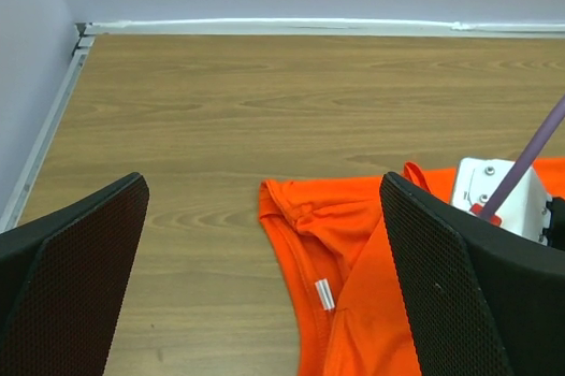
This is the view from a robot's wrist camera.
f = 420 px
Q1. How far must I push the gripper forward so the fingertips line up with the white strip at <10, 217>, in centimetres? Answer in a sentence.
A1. In the gripper's forward direction, the gap from the tips to the white strip at <10, 217> measures 14.0 centimetres.

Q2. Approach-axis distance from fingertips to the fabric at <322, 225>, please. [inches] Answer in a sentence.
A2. In the gripper's forward direction, the gap from the tips to the fabric at <322, 225> measures 4.6 inches.

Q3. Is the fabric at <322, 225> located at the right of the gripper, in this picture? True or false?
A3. True.

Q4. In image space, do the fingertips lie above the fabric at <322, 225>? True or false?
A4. True.

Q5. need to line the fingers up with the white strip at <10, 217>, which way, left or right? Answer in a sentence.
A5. To bring the tool in line with the white strip at <10, 217>, nudge it left.

